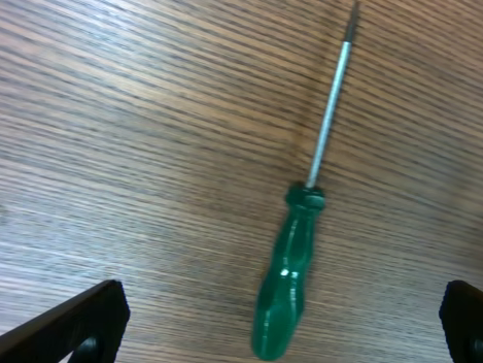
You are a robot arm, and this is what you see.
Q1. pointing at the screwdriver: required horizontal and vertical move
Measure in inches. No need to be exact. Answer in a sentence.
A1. Aligning the claw with the screwdriver in the gripper's frame takes 0 inches to the left and 1 inch down.

